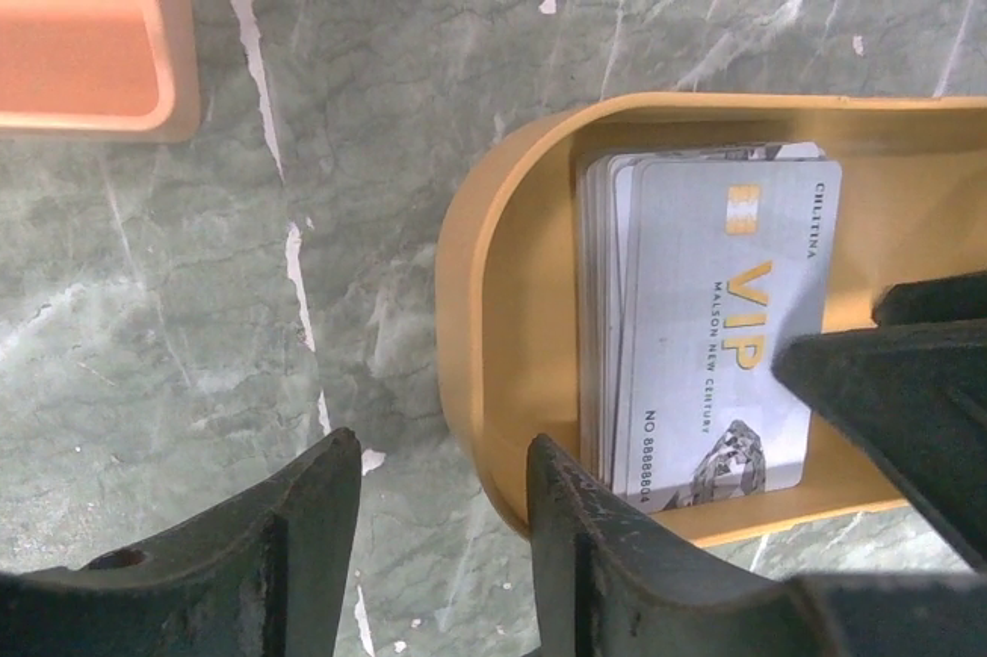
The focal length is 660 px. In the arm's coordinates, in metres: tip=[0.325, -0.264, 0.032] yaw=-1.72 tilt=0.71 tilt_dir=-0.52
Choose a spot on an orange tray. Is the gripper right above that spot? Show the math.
Orange tray: pixel (975, 172)
Going straight down, the gripper lands at: (416, 410)
Gap right in the picture ≈ 0.170 m
Gap up in the picture ≈ 0.065 m
Picture right, in the arm's axes = (cos(yaw), sin(yaw)) = (cos(-1.72), sin(-1.72)) = (-0.149, -0.989)
Picture up, in the arm's axes = (-sin(yaw), cos(yaw)) = (0.989, -0.149)
Move = gap right × picture right + gap up × picture up = 0.170 × (-0.149, -0.989) + 0.065 × (0.989, -0.149) = (0.039, -0.178) m
New position = tip + move = (0.325, -0.264) + (0.039, -0.178) = (0.364, -0.442) m
Distance to move = √(0.039² + (-0.178)²) = 0.182 m
Lined up (within 0.02 m)? 0.182 ≥ 0.02, so no
